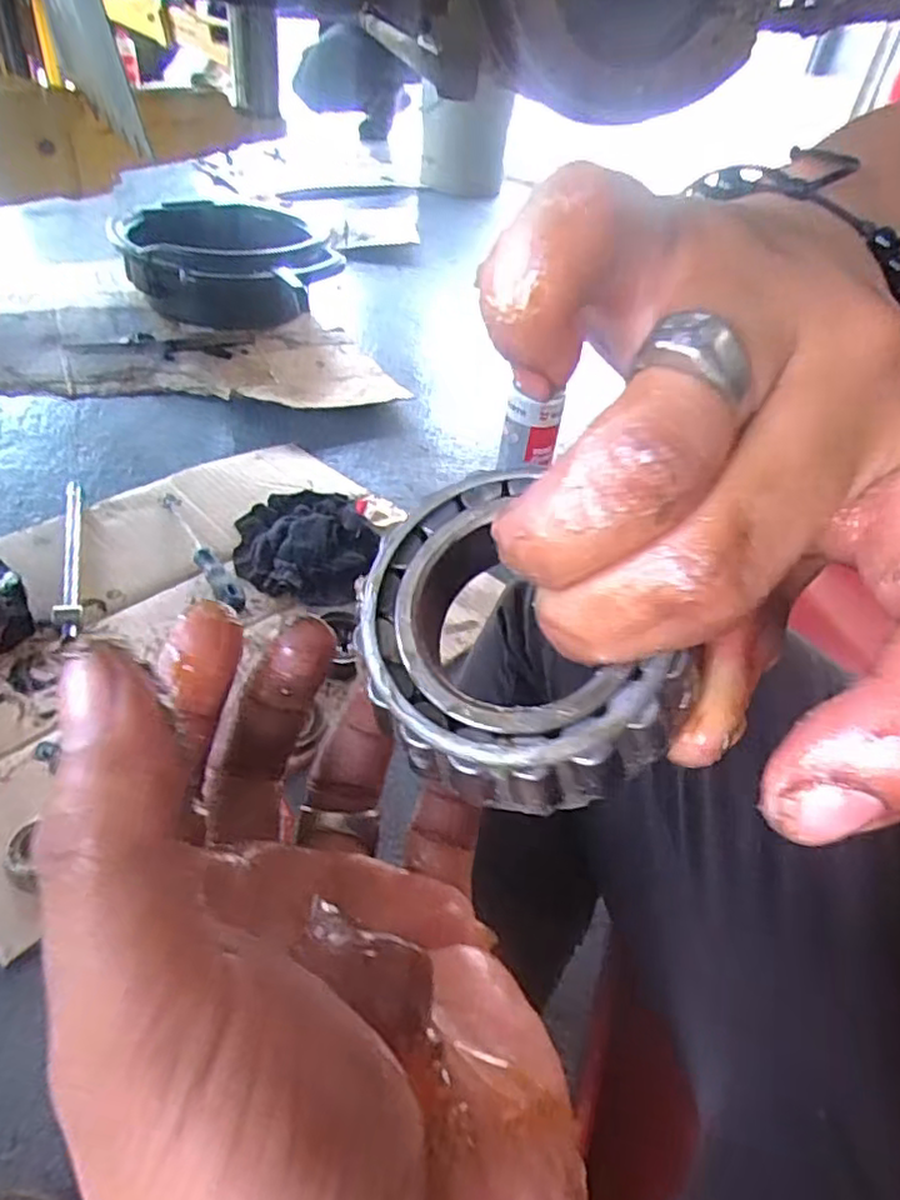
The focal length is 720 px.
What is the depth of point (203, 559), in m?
0.803
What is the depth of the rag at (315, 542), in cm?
84.6
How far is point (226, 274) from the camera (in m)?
1.246
